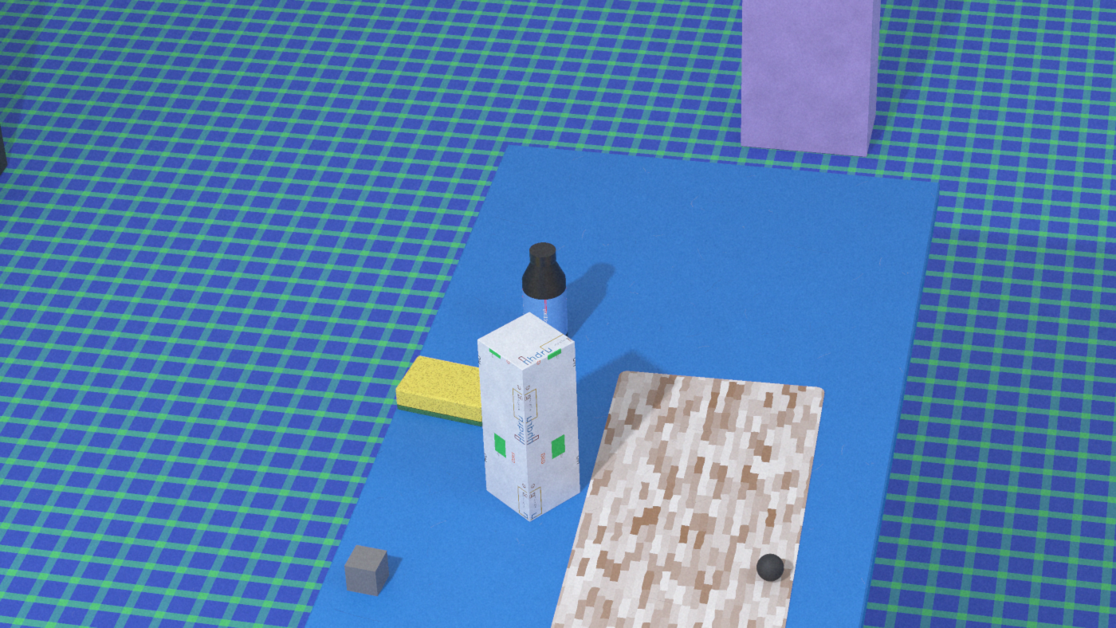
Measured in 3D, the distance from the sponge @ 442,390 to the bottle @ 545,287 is 0.17 m.
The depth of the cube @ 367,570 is 2.71 m.
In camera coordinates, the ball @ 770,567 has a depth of 2.71 m.
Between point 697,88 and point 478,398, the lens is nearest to point 478,398.
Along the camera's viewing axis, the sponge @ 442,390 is 2.95 m out.
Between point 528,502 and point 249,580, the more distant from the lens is point 249,580.
